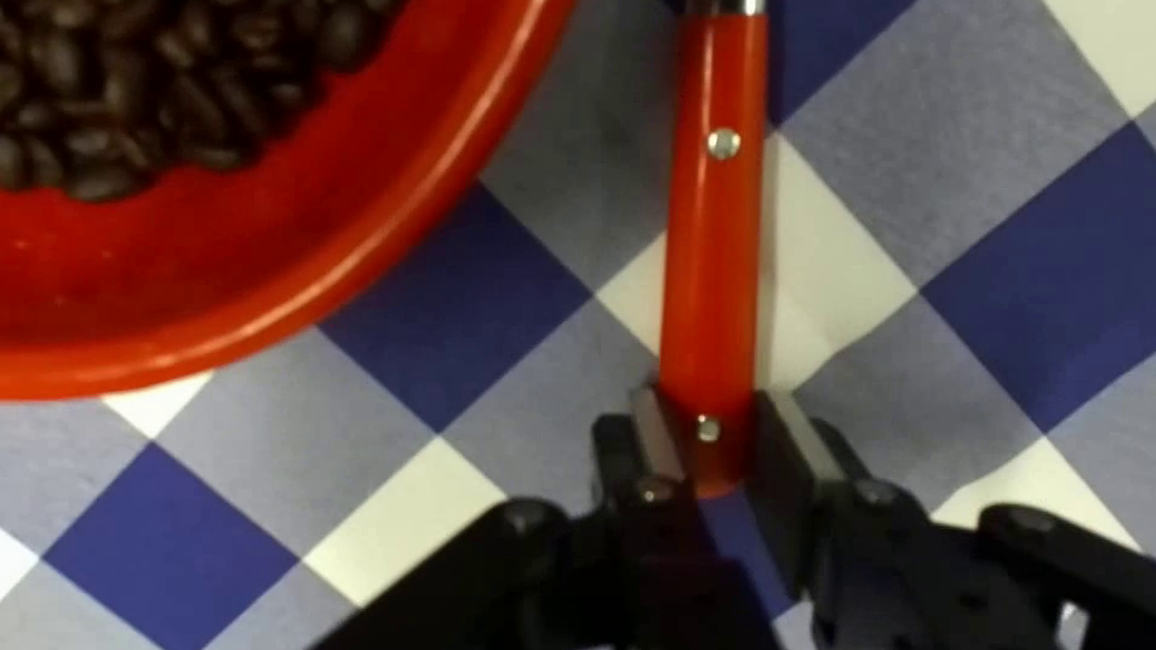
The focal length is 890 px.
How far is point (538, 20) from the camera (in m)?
0.101
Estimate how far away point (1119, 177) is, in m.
0.152
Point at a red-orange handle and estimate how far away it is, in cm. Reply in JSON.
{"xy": [722, 51], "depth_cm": 14.1}
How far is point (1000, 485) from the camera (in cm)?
17.4
